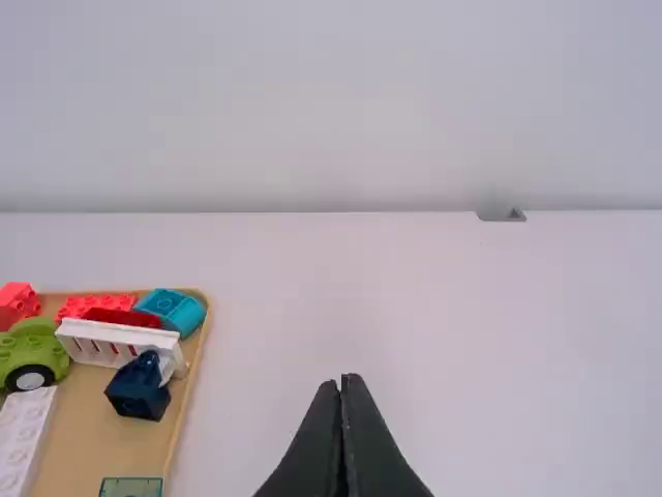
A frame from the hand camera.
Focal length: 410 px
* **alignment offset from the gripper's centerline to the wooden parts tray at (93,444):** 170 mm left, then 167 mm down
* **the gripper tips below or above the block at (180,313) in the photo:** below
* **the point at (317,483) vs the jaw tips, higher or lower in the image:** lower
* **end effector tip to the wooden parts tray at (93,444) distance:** 266 mm
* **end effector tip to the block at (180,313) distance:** 300 mm
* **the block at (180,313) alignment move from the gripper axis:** 142 mm left, then 133 mm down
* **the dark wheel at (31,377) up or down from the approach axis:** down
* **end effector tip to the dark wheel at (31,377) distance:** 314 mm
